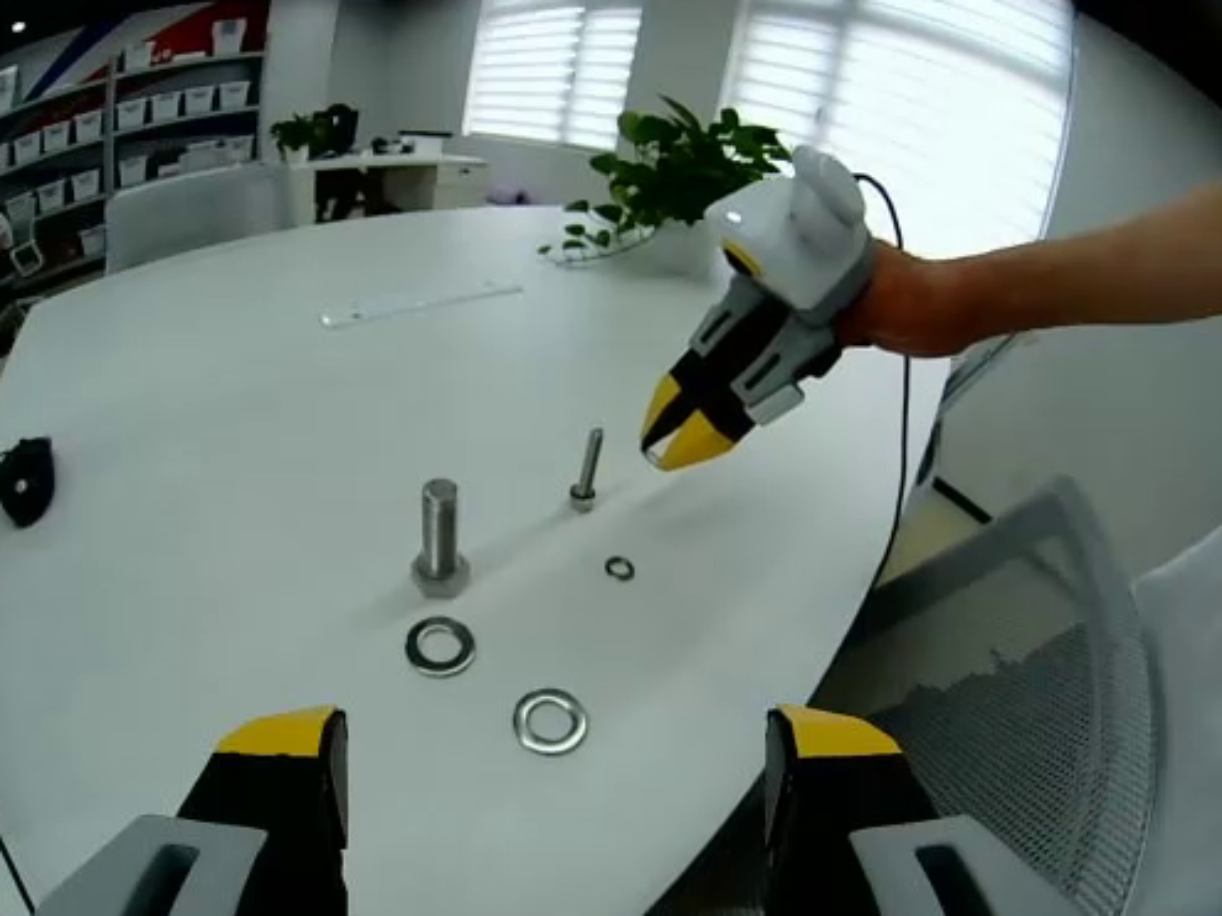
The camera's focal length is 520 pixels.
Which side, right or left, should the arm veer to avoid clipping the small washer at pixel (425, 625)?
=> right
Going by the picture, should the small washer at pixel (425, 625) be shifted left or right to make it more off-centre?
=> left
